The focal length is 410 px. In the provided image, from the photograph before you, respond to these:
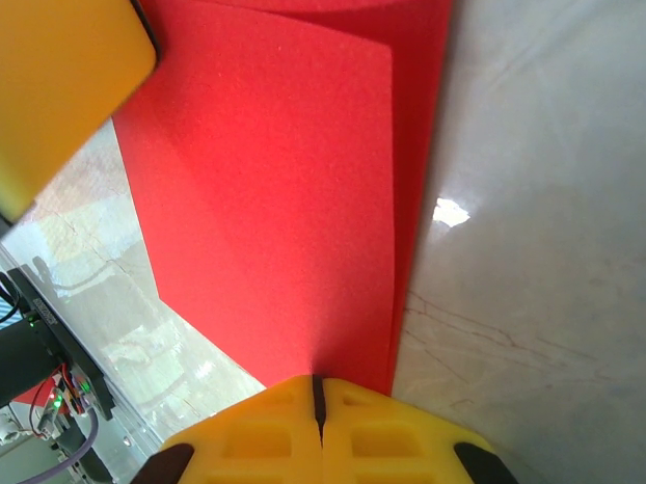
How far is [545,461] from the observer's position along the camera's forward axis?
5.9cm

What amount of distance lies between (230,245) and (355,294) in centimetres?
3.6

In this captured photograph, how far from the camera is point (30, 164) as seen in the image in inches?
2.40

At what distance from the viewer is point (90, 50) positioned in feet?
0.214

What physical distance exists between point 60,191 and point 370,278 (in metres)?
0.170

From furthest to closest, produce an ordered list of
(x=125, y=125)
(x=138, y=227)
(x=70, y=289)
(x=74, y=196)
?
(x=70, y=289) → (x=74, y=196) → (x=138, y=227) → (x=125, y=125)

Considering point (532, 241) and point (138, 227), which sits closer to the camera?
point (532, 241)

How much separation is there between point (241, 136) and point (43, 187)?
1.30 inches

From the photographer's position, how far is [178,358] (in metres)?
0.163

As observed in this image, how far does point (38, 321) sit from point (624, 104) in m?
0.451

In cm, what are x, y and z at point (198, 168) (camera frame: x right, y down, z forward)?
(-2.7, -1.6, 8.9)

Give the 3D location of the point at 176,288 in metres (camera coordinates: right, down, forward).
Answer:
(-0.048, 0.015, 0.131)

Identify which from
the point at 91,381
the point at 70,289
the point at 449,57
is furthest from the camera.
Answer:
the point at 91,381

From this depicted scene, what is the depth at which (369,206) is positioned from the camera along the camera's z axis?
0.060 m

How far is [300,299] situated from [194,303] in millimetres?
55

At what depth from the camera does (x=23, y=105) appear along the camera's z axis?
2.32 inches

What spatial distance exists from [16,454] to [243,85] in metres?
4.314

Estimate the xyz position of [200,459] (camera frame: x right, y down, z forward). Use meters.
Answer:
(-0.018, 0.031, 0.058)

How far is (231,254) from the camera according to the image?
0.095 metres

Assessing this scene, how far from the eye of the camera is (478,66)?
0.143ft

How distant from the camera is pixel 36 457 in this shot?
3.405m

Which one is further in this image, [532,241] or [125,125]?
[125,125]

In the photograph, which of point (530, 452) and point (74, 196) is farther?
point (74, 196)
